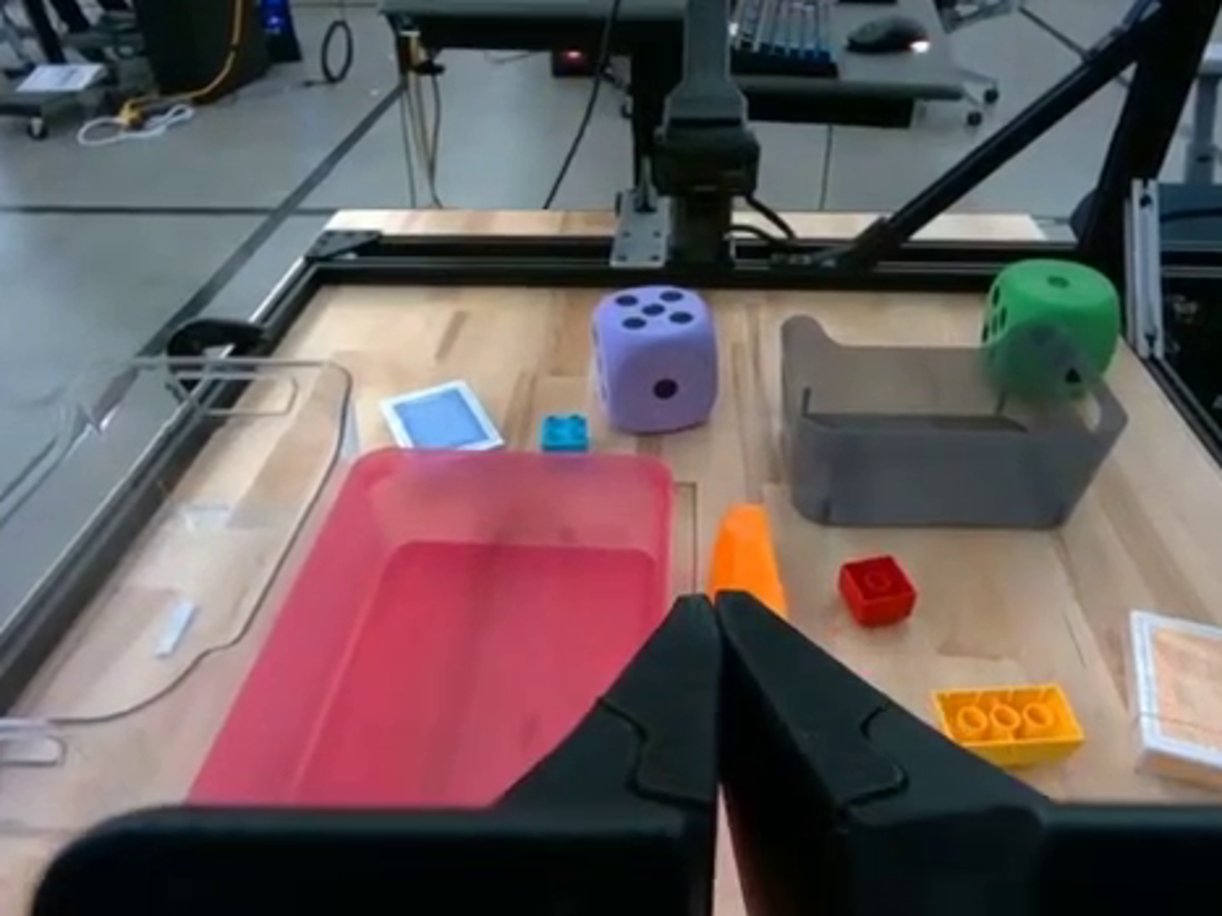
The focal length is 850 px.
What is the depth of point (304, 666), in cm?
42.1
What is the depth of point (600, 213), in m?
0.891
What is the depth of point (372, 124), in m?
3.765
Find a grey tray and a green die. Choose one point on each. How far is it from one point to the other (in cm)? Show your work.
Grey tray: pixel (943, 448), depth ≈ 49.5 cm
Green die: pixel (1050, 325), depth ≈ 59.7 cm
Offset in the image plane ≈ 14.6 cm
Depth offset = 59.7 - 49.5 = 10.2 cm
Straight-line distance = sqrt(offset in the image plane^2 + depth offset^2) = sqrt(14.6^2 + 10.2^2) = 17.8 cm
